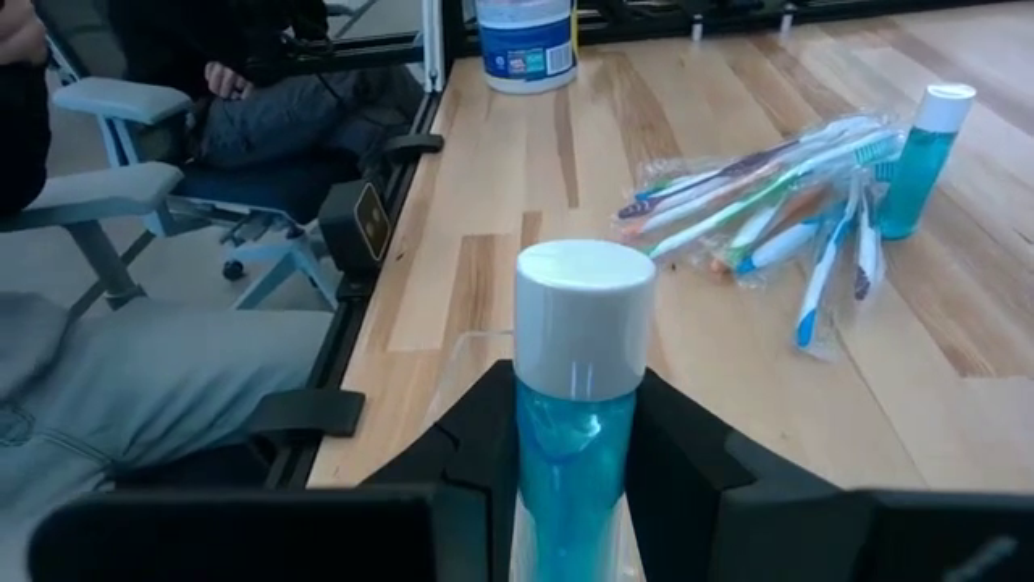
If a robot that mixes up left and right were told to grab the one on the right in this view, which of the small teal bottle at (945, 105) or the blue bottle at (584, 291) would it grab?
the blue bottle

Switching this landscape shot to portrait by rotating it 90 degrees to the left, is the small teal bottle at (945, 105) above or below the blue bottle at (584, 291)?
above

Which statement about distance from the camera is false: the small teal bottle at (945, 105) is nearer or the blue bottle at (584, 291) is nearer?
the small teal bottle is nearer

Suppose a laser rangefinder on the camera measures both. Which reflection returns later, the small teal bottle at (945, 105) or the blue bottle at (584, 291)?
the small teal bottle

